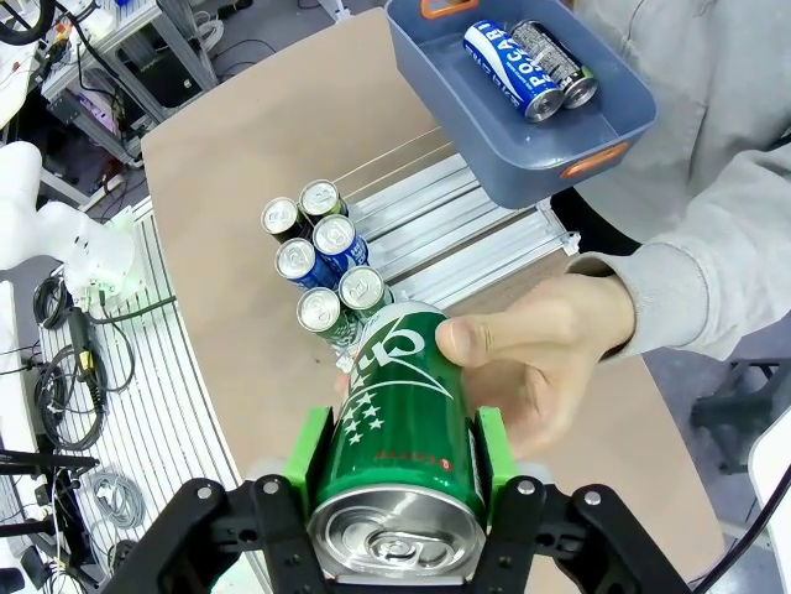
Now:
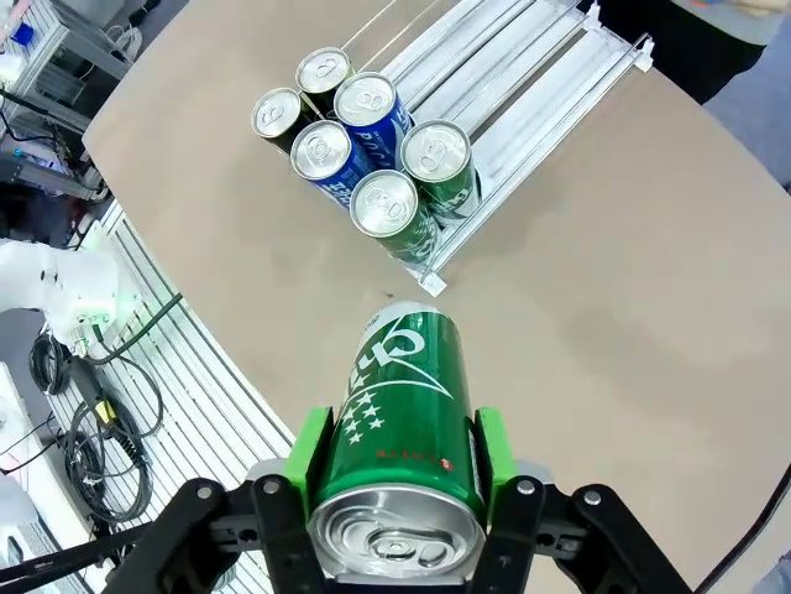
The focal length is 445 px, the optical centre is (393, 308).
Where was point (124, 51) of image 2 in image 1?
[202, 40]
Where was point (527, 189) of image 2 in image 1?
hidden
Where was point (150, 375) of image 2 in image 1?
[131, 346]
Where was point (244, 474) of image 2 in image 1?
[176, 448]
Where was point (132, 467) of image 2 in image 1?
[92, 410]
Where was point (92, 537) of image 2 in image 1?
[36, 451]
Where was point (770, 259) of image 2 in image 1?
[613, 429]
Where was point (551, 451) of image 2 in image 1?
hidden
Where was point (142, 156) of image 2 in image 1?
[183, 182]
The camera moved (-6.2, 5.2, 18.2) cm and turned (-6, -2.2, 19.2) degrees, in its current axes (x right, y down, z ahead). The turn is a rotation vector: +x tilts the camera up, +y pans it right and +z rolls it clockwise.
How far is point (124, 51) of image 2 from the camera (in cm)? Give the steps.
Match in image 1: (202, 40)
Lens distortion: too large to triangulate
Depth ≈ 173.2 cm
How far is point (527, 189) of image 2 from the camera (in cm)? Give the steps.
Match in image 1: hidden, so can't triangulate
Depth ≈ 43.3 cm
